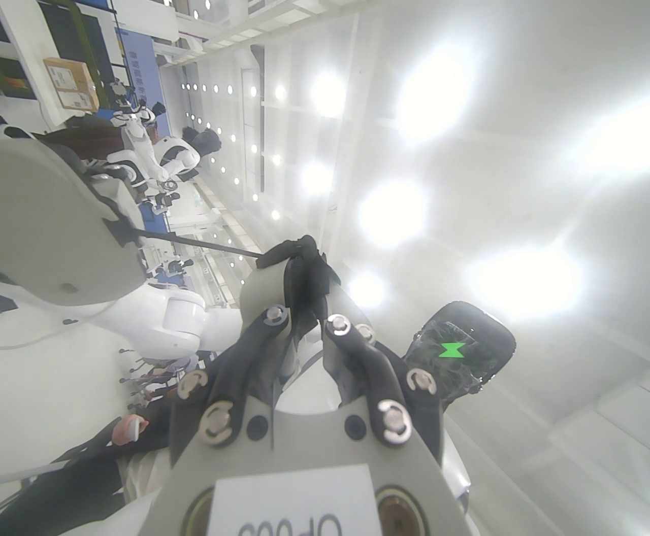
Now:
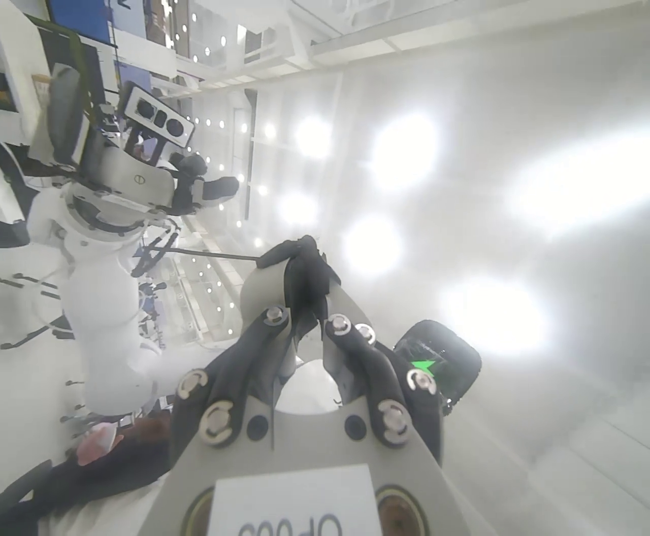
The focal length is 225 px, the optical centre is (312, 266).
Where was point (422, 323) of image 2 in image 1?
[451, 305]
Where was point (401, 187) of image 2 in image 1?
[426, 146]
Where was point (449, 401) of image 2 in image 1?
[479, 381]
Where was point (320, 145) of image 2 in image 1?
[336, 105]
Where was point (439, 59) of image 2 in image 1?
out of view
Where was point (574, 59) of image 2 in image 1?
out of view
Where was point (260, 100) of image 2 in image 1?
[268, 56]
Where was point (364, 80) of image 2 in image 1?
[385, 19]
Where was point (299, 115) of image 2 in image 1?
[312, 71]
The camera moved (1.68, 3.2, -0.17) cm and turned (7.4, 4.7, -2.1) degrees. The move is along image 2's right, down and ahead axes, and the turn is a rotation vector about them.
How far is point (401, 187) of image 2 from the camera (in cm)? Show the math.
Same point in image 1: (426, 146)
Lens distortion: small
With the camera's turn undone = (426, 146) rotated by (-7.4, -4.7, 2.1) degrees = (402, 188)
Disparity in x = 402 - 401 = 1 px, too small to triangulate
Depth by eye ~ 423.1 cm
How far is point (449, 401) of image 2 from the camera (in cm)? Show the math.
Same point in image 1: (479, 381)
Lens distortion: small
With the camera's turn undone = (479, 381) rotated by (-7.4, -4.7, 2.1) degrees = (459, 418)
Disparity in y = 418 - 401 = 17 px
Pixels from centre = 418 - 266 = 152 px
Depth = (focal length * move down - pixels from centre * move ahead) / disparity = (225 * 3.2 - 152 * (-0.17)) / 17 = (720 - (-25.84)) / 17 = 745.84 / 17 = 43.9 cm
